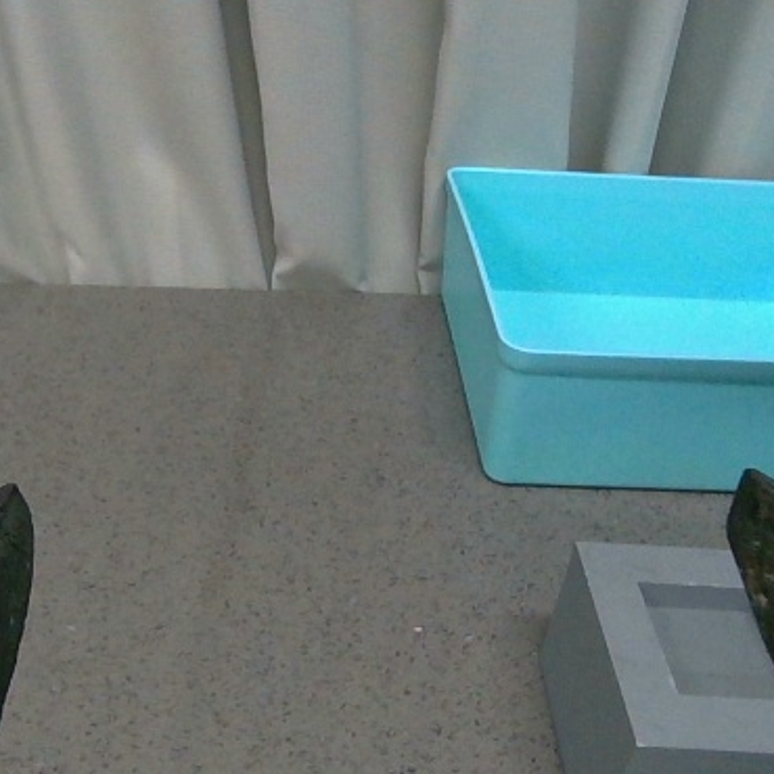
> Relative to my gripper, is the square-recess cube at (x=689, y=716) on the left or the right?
right
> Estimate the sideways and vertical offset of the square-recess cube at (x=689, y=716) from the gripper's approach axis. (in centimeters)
12.5 cm right and 18.1 cm down
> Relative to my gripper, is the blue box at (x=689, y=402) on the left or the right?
right
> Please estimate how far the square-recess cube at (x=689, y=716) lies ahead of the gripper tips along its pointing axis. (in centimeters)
about 10.3 cm
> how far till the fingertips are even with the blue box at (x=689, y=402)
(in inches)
about 11.3 in
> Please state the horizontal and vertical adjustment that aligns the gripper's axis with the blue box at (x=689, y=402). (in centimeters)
19.9 cm right and 17.4 cm down
